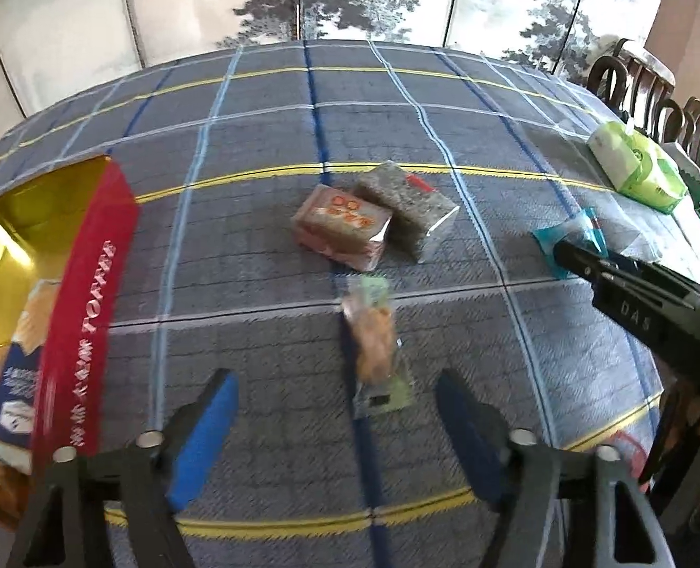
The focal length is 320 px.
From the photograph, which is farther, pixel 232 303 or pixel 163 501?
pixel 232 303

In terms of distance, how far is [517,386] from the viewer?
0.155 m

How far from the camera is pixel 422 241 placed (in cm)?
17.8

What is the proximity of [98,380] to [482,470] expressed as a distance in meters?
0.183

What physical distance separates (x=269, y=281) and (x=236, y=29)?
36.19 inches

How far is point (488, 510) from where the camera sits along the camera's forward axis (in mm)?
119

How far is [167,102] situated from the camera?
11.54 inches

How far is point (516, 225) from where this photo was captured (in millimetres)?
218

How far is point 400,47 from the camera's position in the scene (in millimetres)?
419

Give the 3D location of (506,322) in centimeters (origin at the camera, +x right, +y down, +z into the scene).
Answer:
(9.3, 2.2, 17.5)

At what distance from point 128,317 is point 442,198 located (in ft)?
0.662

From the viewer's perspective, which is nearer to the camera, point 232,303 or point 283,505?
point 283,505

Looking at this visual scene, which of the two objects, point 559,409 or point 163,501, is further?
point 559,409

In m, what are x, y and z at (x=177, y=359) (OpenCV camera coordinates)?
(-0.090, 0.040, 0.149)

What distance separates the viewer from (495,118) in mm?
309

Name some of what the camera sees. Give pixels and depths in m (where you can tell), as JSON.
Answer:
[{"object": "pink-orange packet", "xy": [339, 224], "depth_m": 0.175}, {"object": "tablecloth", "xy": [261, 257], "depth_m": 0.186}, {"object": "blue-white packet", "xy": [16, 398]}, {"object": "grey seed packet", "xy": [407, 204], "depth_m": 0.181}, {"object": "clear orange snack bag", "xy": [373, 345]}]

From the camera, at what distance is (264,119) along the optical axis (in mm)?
267

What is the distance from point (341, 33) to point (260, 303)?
3.116 ft
